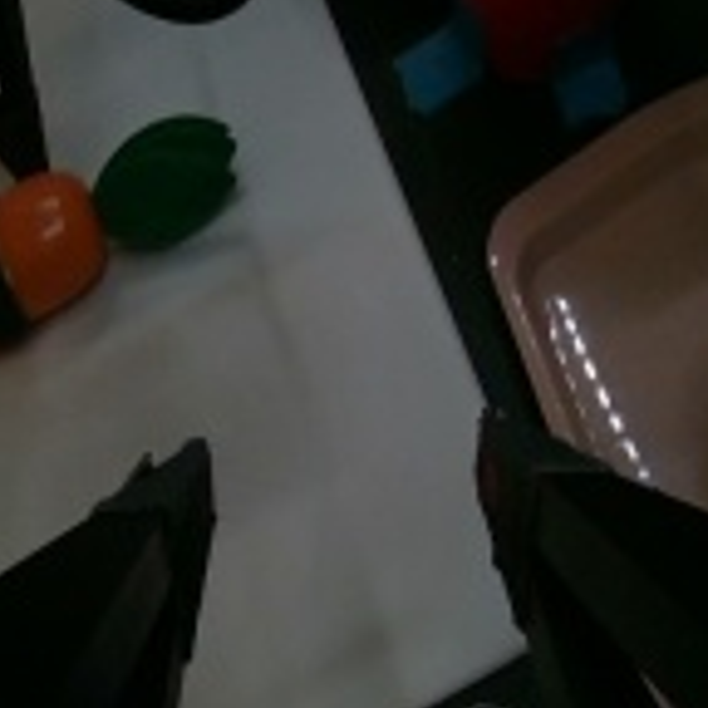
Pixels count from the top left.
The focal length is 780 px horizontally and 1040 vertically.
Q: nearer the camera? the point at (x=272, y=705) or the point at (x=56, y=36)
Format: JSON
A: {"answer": "point at (x=272, y=705)"}
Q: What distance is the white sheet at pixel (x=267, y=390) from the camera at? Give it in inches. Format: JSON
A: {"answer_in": 10.9}
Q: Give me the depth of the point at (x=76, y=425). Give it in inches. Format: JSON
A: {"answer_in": 11.2}
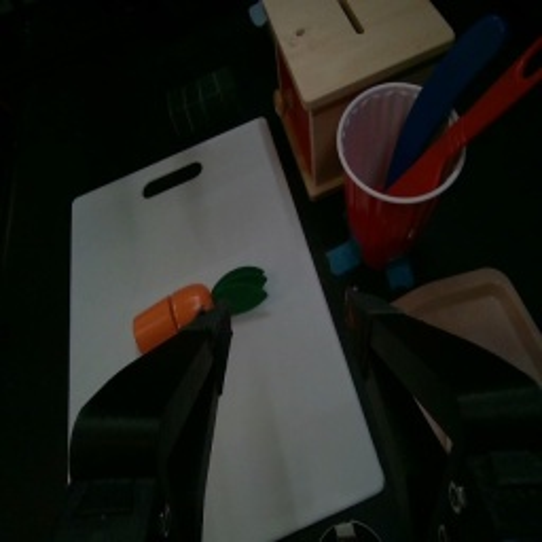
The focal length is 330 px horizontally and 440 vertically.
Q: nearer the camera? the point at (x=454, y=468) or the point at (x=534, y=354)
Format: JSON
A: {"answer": "point at (x=454, y=468)"}
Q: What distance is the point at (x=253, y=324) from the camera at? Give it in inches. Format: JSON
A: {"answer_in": 13.2}
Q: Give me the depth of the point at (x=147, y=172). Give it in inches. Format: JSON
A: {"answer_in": 17.5}
